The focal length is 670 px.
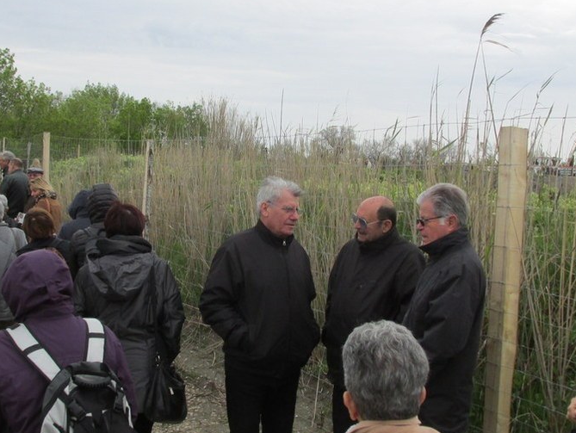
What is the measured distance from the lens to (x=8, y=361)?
225 centimetres

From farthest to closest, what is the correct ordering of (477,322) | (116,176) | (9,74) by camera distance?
(9,74) > (116,176) > (477,322)

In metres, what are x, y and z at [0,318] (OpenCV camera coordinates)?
(-2.12, 0.75, 4.88)

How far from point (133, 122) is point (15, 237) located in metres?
25.3

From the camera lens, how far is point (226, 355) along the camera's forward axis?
363 cm

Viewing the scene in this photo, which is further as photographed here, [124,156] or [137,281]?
[124,156]

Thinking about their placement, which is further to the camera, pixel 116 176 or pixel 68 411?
pixel 116 176

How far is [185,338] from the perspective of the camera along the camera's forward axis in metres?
6.98

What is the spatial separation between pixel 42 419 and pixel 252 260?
1.62 metres

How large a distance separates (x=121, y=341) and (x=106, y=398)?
139 cm

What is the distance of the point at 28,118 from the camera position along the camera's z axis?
113 feet

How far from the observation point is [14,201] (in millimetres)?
8501

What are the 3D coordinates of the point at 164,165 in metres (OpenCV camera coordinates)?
(-1.45, -0.59, 7.85)

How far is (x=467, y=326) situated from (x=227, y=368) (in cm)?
136

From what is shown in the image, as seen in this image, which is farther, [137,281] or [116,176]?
[116,176]

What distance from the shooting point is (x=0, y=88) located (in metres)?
33.4

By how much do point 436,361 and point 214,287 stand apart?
4.12ft

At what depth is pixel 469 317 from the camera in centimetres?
289

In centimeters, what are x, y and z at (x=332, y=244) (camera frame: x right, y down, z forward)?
(34, 21, 507)

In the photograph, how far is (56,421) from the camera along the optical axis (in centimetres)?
212

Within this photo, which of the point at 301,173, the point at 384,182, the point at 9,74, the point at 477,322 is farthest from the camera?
the point at 9,74

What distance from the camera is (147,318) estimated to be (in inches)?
143

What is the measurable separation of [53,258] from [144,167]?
6.39m
